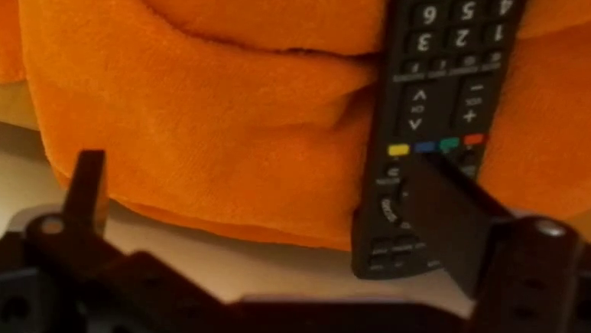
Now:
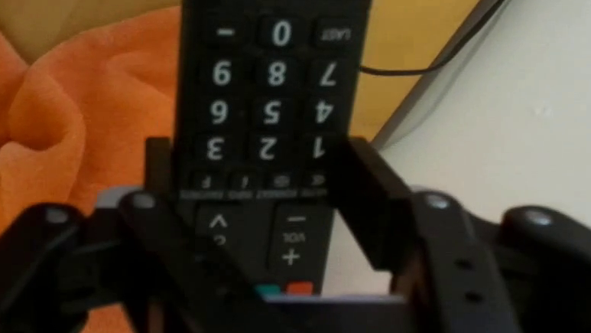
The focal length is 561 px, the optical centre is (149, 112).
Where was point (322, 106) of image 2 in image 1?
moved
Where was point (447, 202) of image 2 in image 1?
on the gripper
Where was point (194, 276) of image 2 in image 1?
on the gripper
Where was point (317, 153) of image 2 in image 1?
moved
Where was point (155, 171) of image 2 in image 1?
on the gripper
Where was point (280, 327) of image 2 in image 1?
on the gripper
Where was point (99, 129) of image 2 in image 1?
out of view
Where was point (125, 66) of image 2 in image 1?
out of view
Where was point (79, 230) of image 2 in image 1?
on the gripper
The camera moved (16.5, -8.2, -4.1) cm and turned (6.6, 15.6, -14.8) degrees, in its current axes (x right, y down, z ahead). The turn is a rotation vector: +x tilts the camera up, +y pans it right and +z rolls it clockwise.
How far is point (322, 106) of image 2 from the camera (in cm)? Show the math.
Match in image 1: it moved, so can't triangulate
Depth: about 14.9 cm
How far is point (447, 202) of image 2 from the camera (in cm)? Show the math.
Match in image 1: it moves with the camera, so can't triangulate
Depth: about 12.4 cm
